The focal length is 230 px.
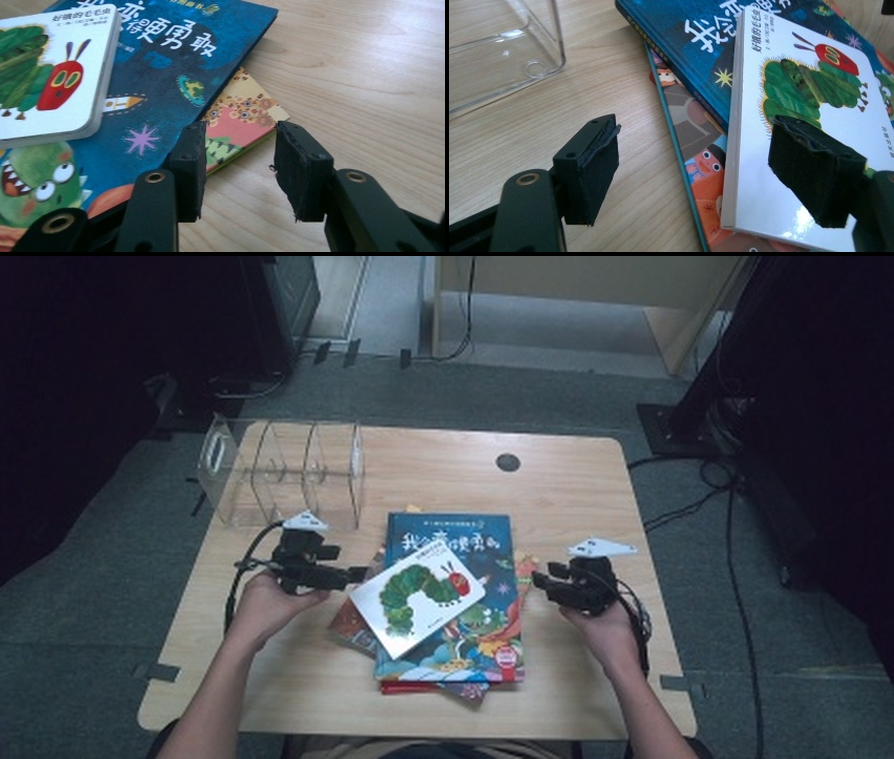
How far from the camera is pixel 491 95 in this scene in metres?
0.15

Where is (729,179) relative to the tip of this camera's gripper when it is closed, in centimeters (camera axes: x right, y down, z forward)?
(2.2, 2.1, 0.8)

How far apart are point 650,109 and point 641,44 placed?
0.06 metres

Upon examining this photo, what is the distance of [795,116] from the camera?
14.5 cm

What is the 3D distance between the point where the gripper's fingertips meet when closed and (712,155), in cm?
3.9

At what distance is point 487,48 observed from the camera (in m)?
0.16

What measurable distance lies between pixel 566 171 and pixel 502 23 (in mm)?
171

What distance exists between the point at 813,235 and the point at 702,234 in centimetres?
5.5

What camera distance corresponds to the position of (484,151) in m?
0.13

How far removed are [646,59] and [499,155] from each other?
12.4 cm

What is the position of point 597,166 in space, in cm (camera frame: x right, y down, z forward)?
(-2.3, 1.3, 7.2)

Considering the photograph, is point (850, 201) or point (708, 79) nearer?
point (850, 201)

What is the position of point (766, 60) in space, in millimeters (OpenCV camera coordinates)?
(70, -48, 166)

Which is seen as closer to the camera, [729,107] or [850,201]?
[850,201]

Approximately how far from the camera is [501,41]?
0.16 meters

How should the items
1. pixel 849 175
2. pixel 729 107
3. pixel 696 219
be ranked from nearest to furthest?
pixel 849 175 → pixel 696 219 → pixel 729 107

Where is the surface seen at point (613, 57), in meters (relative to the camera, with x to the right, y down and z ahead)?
(-0.047, -0.056, 0.184)

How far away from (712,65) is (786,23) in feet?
0.28

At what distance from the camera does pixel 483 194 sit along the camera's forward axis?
12.4 cm

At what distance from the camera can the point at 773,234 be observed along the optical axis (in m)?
0.10

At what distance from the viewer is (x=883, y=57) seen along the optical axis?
0.787ft

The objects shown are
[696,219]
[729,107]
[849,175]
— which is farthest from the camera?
[729,107]

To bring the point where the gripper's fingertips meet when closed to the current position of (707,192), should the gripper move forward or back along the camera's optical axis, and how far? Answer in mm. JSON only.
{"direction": "forward", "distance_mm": 22}

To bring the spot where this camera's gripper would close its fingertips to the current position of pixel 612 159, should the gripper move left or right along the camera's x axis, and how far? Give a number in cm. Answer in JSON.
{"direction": "left", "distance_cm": 3.1}

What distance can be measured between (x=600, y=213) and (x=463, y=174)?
7.8cm

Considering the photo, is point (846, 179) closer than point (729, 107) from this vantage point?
Yes

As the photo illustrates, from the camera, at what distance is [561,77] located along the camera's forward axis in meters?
0.17
